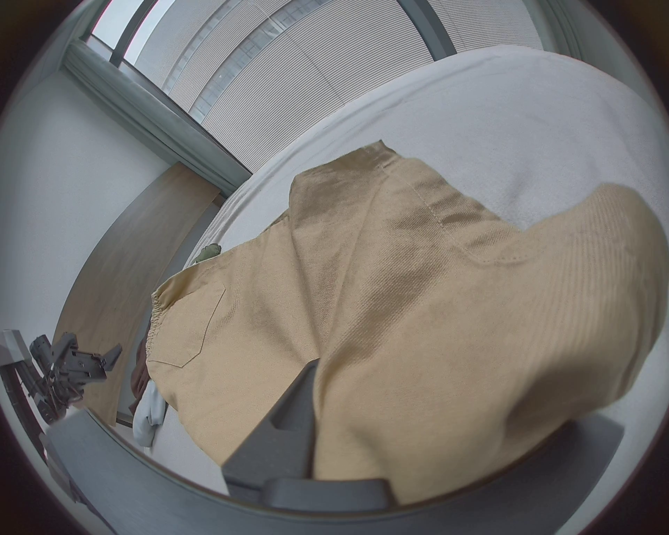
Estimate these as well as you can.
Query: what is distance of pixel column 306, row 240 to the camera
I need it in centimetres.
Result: Estimated at 16.8cm.
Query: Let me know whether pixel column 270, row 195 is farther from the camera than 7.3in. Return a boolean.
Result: true
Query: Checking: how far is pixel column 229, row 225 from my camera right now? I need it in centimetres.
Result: It's roughly 48.8cm from the lens.
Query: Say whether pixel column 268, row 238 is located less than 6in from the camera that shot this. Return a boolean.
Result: false
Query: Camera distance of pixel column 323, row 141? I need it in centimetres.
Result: Close to 35.6cm.
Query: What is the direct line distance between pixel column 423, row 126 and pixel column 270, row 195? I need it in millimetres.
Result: They're about 304mm apart.
